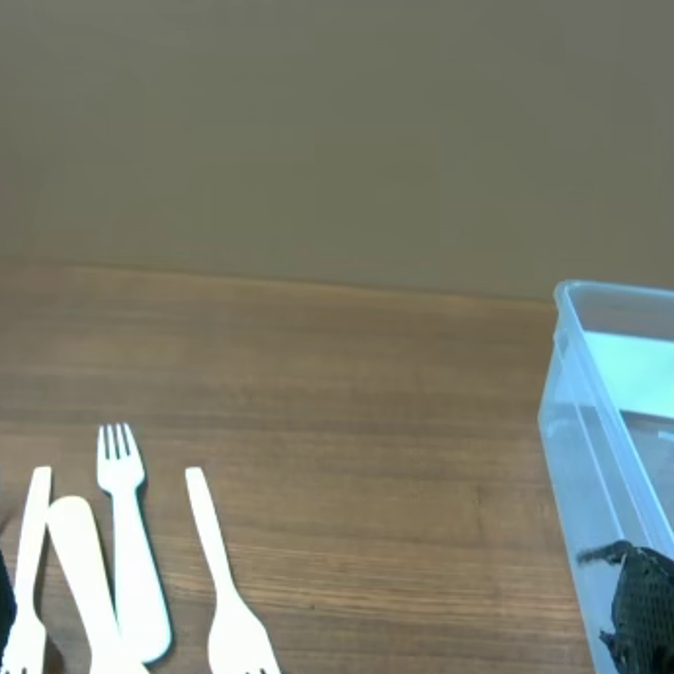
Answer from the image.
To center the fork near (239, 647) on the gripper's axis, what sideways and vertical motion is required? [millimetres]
left by 32 / down by 161
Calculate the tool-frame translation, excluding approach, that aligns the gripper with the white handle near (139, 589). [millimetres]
left by 81 / down by 154
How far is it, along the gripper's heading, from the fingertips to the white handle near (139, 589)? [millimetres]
143
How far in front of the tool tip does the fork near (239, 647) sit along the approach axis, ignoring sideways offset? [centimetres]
11.7
